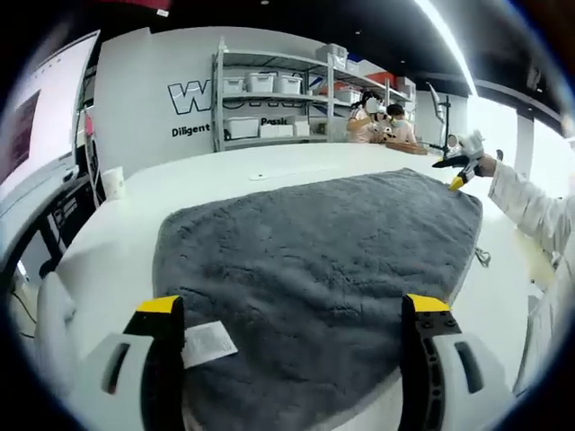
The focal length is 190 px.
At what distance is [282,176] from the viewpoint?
18.07 inches

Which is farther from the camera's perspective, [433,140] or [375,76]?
[433,140]

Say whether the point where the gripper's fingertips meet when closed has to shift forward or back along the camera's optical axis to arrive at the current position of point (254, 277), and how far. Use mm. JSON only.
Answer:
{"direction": "forward", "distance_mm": 38}

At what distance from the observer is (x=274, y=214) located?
10.67 inches

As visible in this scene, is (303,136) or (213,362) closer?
(213,362)

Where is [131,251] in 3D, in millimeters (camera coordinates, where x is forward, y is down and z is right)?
(184, 49, -214)

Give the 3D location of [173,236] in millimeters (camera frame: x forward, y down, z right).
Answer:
(213, 28, -153)

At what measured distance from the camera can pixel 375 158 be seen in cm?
75.8

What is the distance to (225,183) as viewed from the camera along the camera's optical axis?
16.56 inches

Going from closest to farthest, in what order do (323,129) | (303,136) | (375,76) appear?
(303,136), (323,129), (375,76)

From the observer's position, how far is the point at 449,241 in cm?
19.8

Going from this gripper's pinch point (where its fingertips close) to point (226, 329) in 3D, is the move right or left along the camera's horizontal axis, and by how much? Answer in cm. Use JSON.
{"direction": "left", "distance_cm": 4.3}

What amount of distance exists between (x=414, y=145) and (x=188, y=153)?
8.468ft

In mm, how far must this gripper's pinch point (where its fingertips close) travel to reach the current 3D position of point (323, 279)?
48

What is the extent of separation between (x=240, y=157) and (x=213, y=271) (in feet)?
2.096

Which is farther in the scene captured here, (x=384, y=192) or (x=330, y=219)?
(x=384, y=192)

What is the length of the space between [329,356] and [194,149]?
2678 millimetres

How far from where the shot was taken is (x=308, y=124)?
2.634 metres

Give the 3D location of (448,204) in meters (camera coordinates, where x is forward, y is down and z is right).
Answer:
(0.315, -0.025, 0.352)

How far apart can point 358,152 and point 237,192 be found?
754mm

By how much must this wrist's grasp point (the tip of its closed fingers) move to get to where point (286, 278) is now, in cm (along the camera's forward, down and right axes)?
(3.7, 0.6, -0.2)

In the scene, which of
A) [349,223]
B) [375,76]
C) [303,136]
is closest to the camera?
[349,223]

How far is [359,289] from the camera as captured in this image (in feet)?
0.485

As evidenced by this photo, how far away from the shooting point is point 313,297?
0.142m

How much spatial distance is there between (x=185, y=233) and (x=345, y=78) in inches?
139.94

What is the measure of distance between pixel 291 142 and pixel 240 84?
120.3 cm

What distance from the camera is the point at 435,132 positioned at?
3679 mm
